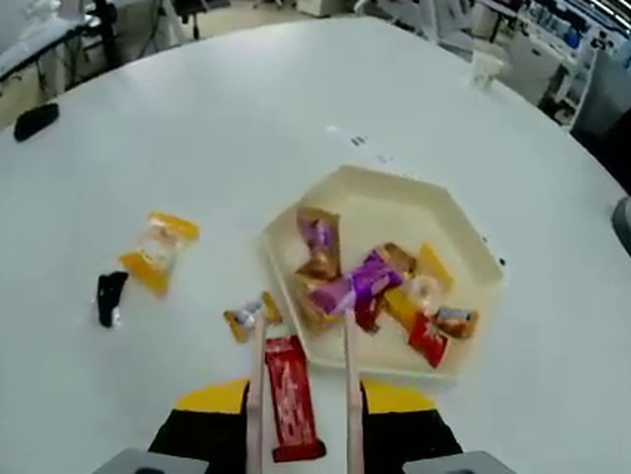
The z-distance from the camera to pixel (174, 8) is 150.6 centimeters.
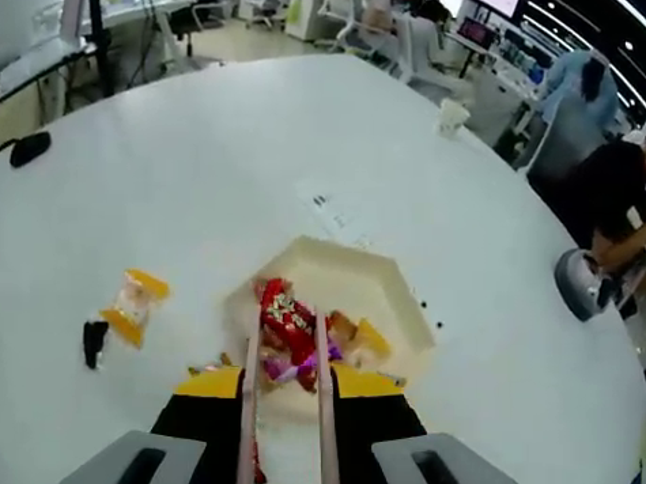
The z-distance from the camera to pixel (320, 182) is 41.8 centimeters.
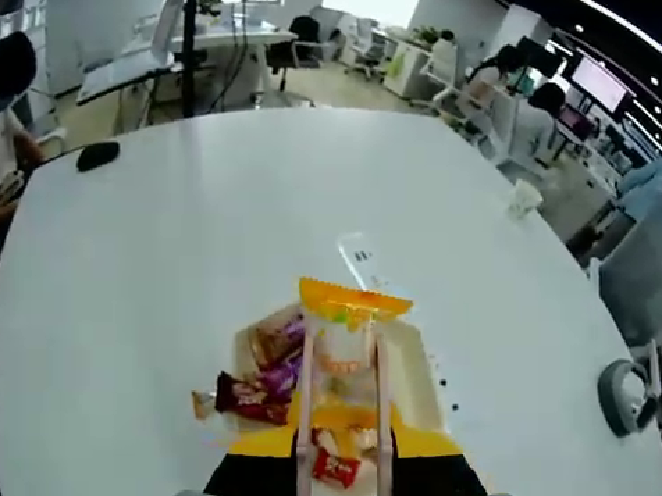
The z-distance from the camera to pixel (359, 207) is 47.0 centimeters.
